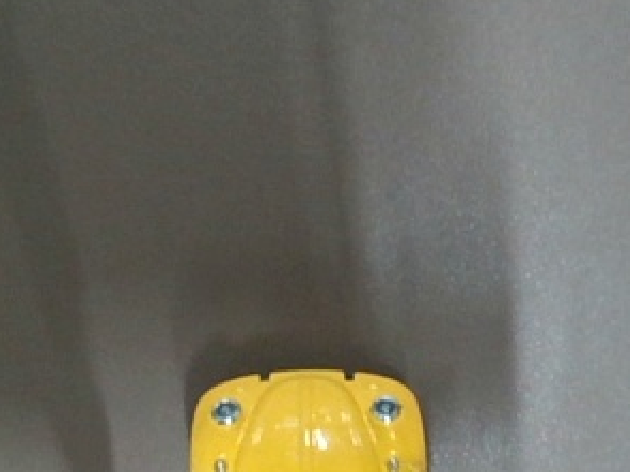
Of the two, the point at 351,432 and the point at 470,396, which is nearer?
the point at 351,432

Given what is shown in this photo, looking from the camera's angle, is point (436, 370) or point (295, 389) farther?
point (436, 370)

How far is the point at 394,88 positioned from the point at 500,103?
21 mm

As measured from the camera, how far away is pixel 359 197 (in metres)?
0.162

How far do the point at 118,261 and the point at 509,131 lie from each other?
8.1cm

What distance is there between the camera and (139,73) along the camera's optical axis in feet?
0.522

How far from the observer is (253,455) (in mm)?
142

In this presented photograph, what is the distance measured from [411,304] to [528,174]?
3.4cm

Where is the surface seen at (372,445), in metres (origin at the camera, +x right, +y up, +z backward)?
(0.010, -0.037, -0.145)

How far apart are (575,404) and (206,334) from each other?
77mm

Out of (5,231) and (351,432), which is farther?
(5,231)

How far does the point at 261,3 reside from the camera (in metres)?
0.156

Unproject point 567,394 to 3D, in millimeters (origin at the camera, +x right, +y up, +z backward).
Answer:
(52, -33, -167)

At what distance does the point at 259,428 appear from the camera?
0.144m

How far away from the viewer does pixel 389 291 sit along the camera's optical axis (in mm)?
165

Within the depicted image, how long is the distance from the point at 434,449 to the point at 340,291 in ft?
0.128

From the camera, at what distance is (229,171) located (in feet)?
0.533

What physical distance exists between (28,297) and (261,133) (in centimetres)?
5.8

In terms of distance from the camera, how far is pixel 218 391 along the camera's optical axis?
156mm

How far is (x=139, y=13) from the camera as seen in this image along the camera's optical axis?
157 millimetres

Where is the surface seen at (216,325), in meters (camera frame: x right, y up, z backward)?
(-0.020, -0.018, -0.169)
